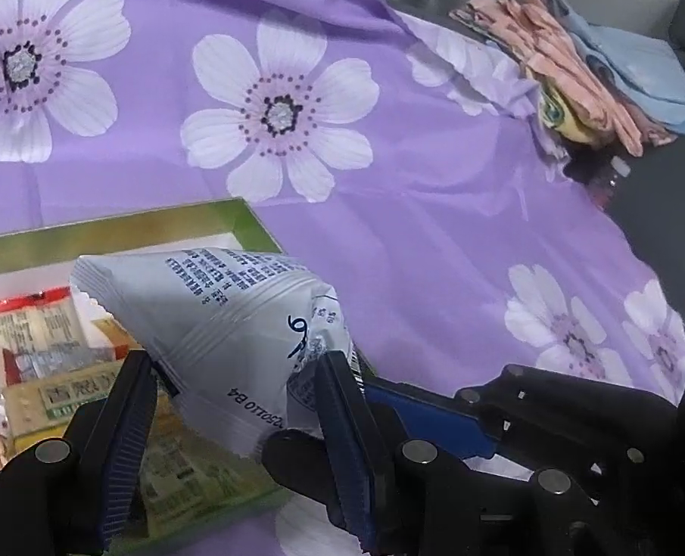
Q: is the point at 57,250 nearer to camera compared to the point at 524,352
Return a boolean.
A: True
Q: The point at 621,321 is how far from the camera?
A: About 602 mm
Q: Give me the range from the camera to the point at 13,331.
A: About 242 mm
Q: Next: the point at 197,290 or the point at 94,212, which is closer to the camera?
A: The point at 197,290
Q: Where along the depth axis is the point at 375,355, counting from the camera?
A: About 369 mm
